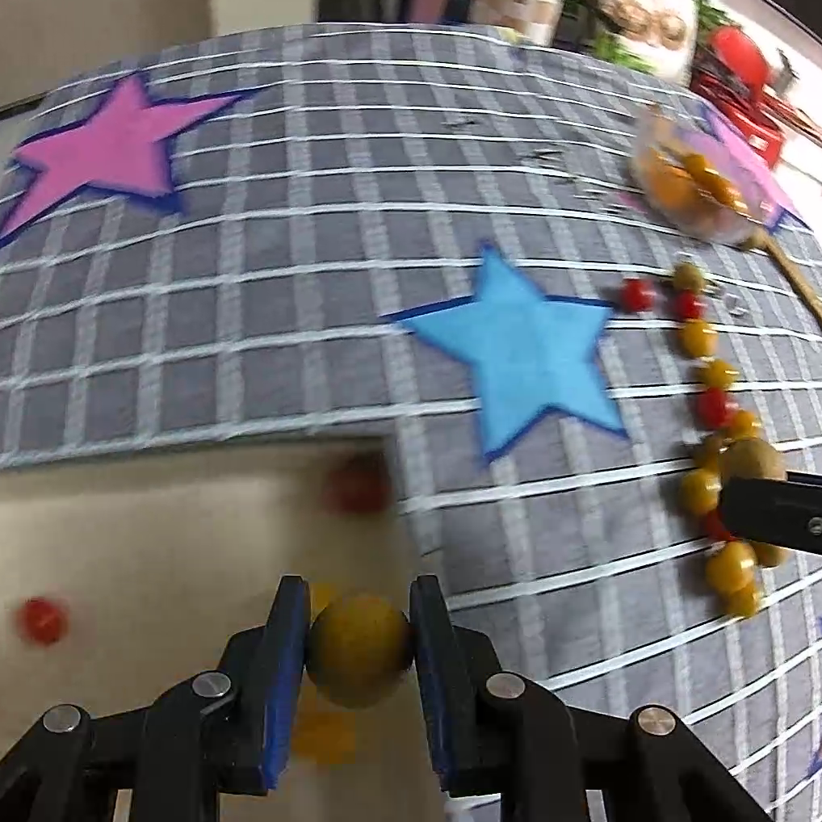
Is it wrong to say that the yellow-green round fruit located at (357,642) sits right of the blue star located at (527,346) from the camera's point of view?
yes
First claim: the blue star is closer to the camera than the red cherry tomato located at (43,619). Second claim: the red cherry tomato located at (43,619) is closer to the camera than the blue star. Which should be rejected, the second claim or the first claim?
the first claim
From the viewpoint of someone looking back toward the camera, is the red cherry tomato located at (43,619) on their left or right?
right
Suppose the image is rotated 180 degrees. Which of the yellow cherry tomato located at (729,568) or the blue star would end up nearer the bottom edge?
the blue star
If a text caption were centered exactly between the yellow cherry tomato located at (729,568) and the yellow-green round fruit located at (357,642), on which side of the caption would the yellow cherry tomato located at (729,568) be: left or right?
right
A sideways reach starts at the red cherry tomato located at (43,619) and ends at the blue star. Which image direction is that, left or right?
right
